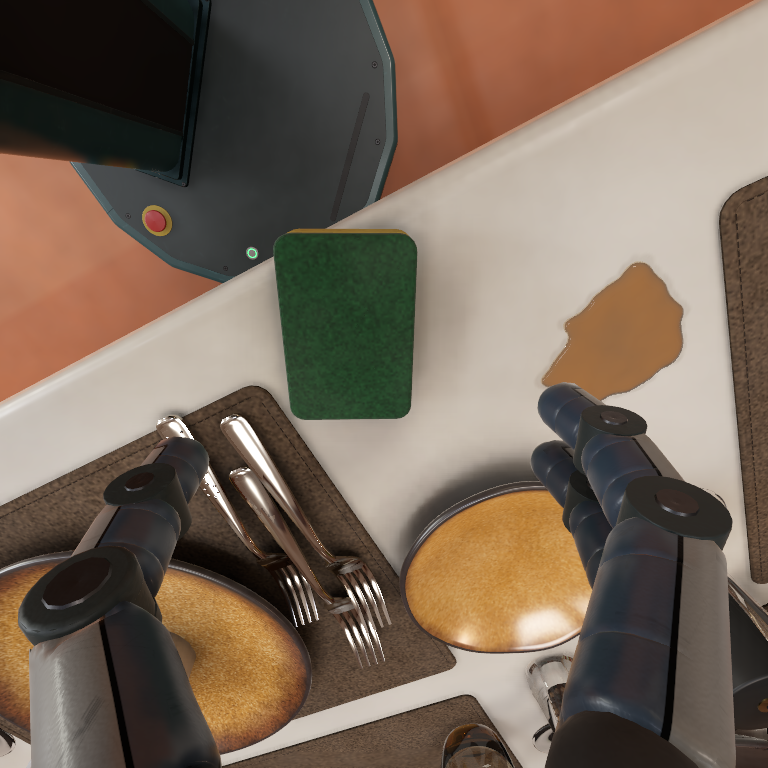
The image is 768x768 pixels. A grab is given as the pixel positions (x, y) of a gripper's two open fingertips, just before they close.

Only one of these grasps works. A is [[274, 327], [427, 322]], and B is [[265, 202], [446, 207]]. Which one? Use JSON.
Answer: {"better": "A", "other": "slips"}

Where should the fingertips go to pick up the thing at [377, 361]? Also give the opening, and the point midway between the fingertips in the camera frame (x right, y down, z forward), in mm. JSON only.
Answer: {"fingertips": [[271, 322], [430, 320]], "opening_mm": 86, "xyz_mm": [-18, -34, 215]}

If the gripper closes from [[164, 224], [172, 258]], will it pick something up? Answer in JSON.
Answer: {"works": false, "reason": "finger_hits_object"}

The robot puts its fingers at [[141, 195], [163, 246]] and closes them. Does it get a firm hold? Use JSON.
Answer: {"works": true}

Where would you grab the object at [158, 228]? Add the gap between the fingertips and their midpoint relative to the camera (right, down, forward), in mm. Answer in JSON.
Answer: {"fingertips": [[150, 202], [162, 238]], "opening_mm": 55, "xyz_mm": [-377, -271, 656]}

